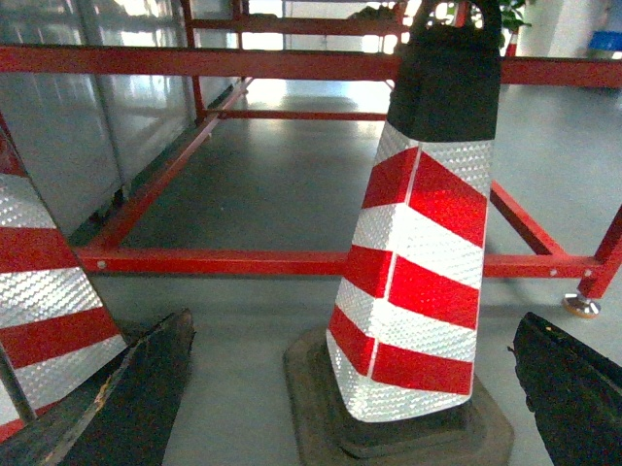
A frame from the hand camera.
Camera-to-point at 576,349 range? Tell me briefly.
82 millimeters, roughly.
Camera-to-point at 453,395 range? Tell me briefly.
595 millimeters, roughly.
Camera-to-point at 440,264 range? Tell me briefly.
491 millimeters, roughly.
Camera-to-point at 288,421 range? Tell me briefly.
676 millimeters, roughly.
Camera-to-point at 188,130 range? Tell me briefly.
1955 millimeters, roughly.
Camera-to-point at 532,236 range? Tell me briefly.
996 millimeters, roughly.
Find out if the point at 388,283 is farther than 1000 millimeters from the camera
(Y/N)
N
